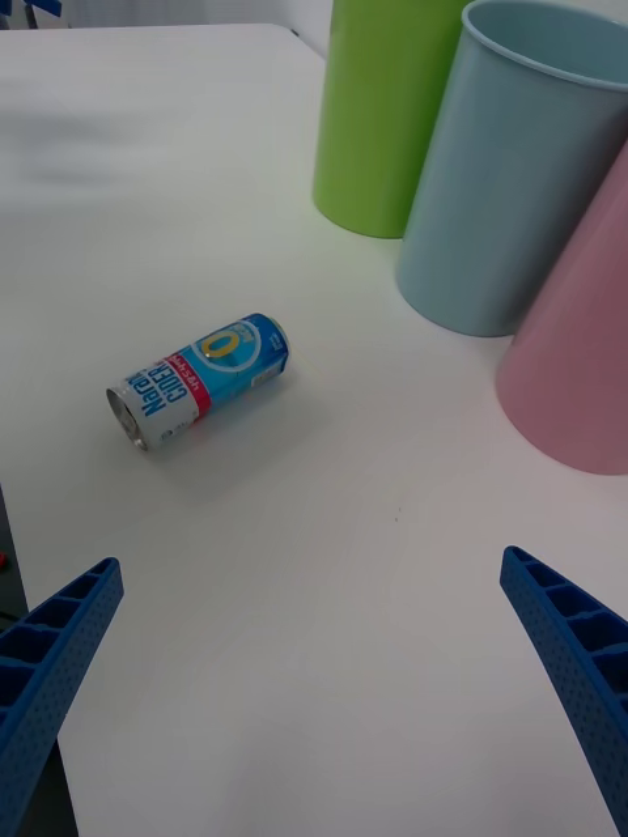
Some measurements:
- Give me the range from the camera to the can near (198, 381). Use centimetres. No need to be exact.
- 36 centimetres
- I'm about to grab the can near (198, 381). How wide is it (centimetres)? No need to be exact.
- 5 centimetres
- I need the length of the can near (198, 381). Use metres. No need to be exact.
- 0.14 metres
